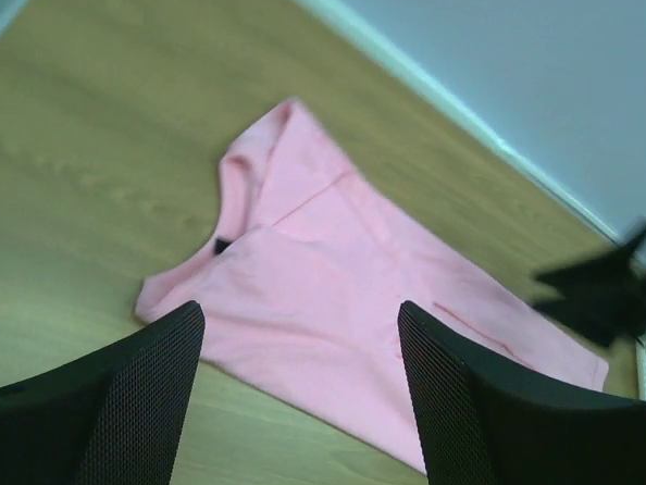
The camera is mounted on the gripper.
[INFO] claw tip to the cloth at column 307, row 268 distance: 23.4 cm.
